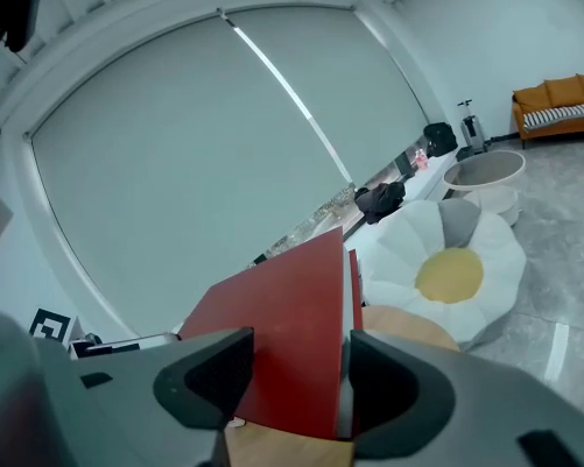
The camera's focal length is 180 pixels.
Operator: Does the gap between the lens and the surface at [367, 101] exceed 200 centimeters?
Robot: no
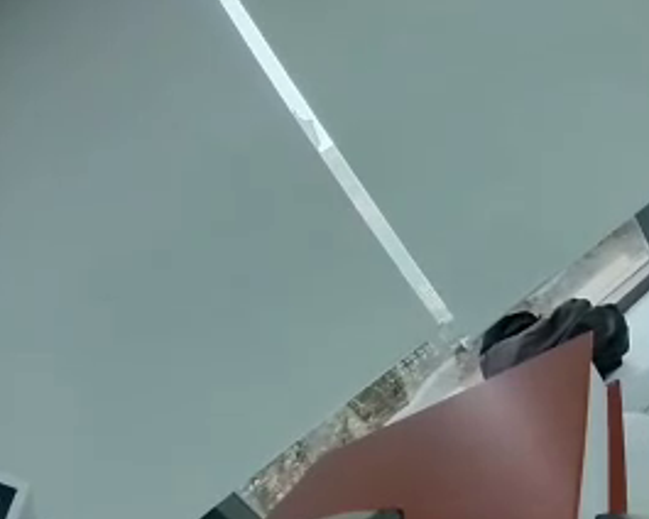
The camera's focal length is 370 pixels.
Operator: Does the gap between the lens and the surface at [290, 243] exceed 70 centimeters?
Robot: yes
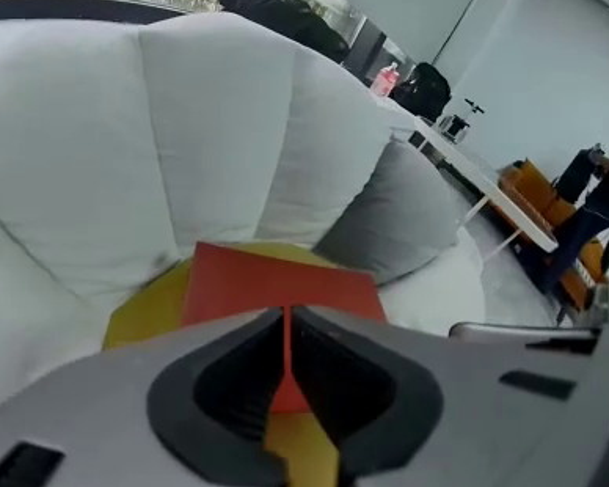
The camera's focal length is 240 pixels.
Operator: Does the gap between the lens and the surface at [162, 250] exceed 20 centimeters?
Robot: yes
